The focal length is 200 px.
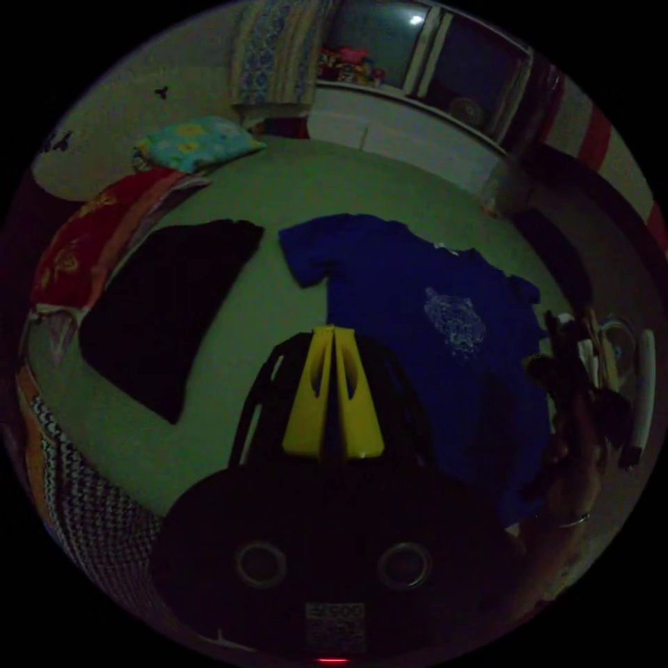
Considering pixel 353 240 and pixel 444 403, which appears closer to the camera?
pixel 444 403

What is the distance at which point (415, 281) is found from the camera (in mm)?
304

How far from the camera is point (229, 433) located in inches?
7.00

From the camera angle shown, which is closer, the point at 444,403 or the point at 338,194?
the point at 444,403

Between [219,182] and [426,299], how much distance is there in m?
0.65

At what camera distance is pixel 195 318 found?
21.1 cm

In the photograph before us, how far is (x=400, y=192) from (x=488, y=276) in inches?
15.28

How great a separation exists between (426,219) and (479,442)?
20.61 inches

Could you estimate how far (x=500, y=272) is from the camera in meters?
0.39

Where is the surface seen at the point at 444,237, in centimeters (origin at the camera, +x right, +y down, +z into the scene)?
(27.0, -25.4, 40.8)

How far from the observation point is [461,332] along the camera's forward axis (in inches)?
10.87

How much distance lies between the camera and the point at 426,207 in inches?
19.44

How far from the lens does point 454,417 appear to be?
218mm

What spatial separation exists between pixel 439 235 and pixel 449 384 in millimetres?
375

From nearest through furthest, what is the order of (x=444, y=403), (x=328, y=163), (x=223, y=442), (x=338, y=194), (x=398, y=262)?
(x=223, y=442)
(x=444, y=403)
(x=398, y=262)
(x=338, y=194)
(x=328, y=163)

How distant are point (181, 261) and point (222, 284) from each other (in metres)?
0.10

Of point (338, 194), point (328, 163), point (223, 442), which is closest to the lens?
point (223, 442)

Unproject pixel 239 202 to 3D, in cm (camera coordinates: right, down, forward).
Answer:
(-22.1, -31.1, 35.1)

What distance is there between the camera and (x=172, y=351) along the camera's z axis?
7.52 inches

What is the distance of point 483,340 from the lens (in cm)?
27.8

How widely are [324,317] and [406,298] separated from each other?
0.13m

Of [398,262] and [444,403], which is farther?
[398,262]

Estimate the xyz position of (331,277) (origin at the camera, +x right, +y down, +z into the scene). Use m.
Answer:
(-0.006, -0.089, 0.273)
